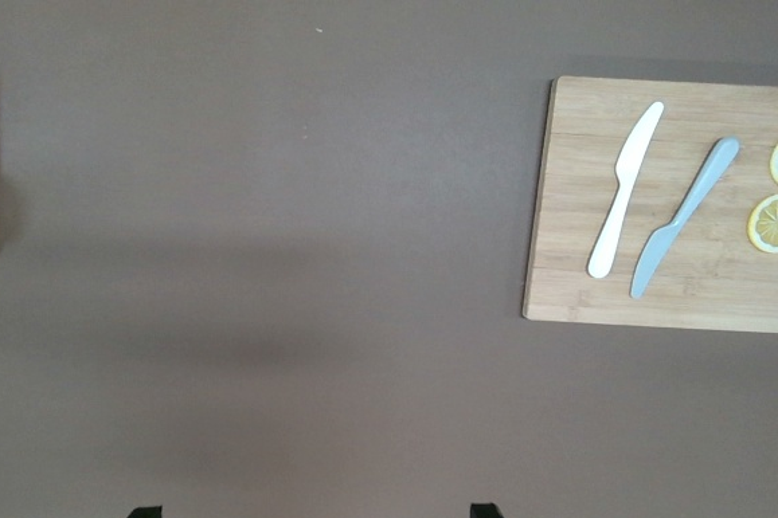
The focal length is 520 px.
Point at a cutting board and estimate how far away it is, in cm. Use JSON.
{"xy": [714, 281], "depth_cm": 53.3}
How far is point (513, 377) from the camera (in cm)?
57.0
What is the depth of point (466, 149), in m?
0.52
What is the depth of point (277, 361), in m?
0.57
